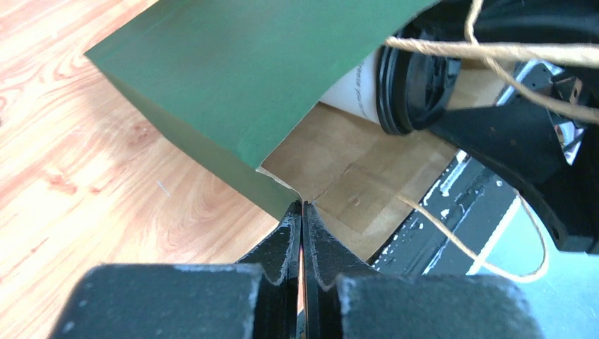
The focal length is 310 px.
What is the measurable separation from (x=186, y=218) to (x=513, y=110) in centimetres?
31.8

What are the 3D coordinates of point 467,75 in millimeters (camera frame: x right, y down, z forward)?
(129, -78, 242)

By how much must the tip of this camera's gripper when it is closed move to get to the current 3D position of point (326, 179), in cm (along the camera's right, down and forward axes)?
(1.7, -1.3, 7.6)

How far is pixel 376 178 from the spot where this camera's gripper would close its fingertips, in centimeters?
8.6

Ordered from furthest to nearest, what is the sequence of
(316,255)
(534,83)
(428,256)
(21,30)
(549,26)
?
1. (534,83)
2. (428,256)
3. (21,30)
4. (549,26)
5. (316,255)

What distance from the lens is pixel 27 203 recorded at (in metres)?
0.30

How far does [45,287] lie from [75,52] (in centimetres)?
24.4

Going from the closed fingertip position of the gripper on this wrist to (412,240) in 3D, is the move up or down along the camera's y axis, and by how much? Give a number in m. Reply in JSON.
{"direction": "down", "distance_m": 0.075}

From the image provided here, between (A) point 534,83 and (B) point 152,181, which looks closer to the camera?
(B) point 152,181

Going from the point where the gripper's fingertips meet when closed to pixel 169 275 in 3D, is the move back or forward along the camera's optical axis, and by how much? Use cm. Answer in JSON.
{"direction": "back", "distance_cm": 11.6}

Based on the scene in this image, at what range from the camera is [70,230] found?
0.31 meters

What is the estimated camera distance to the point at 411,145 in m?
0.23

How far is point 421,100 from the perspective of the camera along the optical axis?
20.3 cm

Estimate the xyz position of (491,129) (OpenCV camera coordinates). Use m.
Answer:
(0.126, -0.029, 0.205)

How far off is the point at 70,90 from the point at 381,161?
33.1 centimetres

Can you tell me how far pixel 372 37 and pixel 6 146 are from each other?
0.37 meters

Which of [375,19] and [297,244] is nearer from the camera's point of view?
[297,244]

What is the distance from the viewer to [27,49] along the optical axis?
0.32 meters

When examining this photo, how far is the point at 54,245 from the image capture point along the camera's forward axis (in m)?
0.30

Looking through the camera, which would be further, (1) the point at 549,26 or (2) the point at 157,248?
(2) the point at 157,248

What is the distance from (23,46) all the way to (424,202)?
502 mm

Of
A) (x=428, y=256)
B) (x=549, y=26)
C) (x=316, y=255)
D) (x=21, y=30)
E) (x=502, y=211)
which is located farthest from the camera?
(x=502, y=211)

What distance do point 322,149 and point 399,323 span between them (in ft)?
0.70

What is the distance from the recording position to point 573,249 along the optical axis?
0.16 metres

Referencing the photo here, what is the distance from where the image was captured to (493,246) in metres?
0.44

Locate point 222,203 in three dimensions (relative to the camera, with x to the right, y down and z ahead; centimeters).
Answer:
(-9.5, 3.5, 35.0)

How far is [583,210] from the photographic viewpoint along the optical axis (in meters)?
0.16
